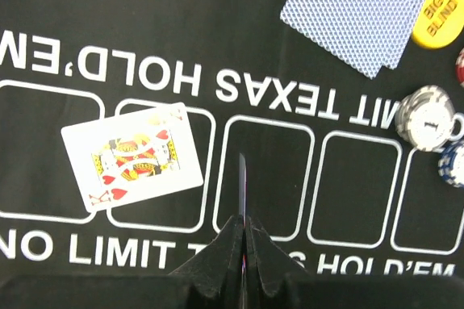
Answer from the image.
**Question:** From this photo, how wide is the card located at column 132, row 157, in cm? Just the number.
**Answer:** 8.8

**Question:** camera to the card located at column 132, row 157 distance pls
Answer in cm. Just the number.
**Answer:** 23.0

